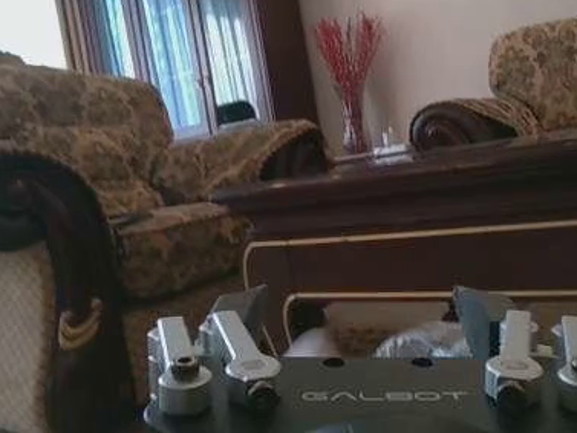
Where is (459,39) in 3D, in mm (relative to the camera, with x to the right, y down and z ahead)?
(865, -897, 2909)

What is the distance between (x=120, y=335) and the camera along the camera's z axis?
1.393m

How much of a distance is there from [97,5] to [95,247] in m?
3.189

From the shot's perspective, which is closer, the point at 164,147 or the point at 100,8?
the point at 164,147

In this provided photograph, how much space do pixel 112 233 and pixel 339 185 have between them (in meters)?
0.675

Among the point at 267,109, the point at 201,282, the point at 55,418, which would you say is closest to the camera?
the point at 55,418

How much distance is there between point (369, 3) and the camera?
10.447ft

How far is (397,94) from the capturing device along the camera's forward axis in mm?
3170

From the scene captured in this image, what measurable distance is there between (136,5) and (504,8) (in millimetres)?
2265

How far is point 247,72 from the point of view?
331.3 centimetres

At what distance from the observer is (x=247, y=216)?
1.063 m

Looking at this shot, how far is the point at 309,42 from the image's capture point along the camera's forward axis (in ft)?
11.371

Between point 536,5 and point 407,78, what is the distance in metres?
0.744

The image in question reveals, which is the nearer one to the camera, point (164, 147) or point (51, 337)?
point (51, 337)

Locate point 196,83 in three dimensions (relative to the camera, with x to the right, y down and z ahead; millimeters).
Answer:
(-537, -785, 3515)

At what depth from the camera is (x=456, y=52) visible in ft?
9.620

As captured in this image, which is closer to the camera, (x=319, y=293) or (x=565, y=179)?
(x=565, y=179)

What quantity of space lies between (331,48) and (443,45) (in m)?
0.585

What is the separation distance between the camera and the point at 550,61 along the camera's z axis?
2385mm

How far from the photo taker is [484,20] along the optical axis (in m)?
2.817

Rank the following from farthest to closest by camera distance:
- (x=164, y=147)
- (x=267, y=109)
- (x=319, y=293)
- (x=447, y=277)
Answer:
(x=267, y=109) > (x=164, y=147) > (x=319, y=293) > (x=447, y=277)

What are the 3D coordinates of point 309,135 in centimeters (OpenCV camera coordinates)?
(7.0, -26.2, 191.4)

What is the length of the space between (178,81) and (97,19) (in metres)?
0.903
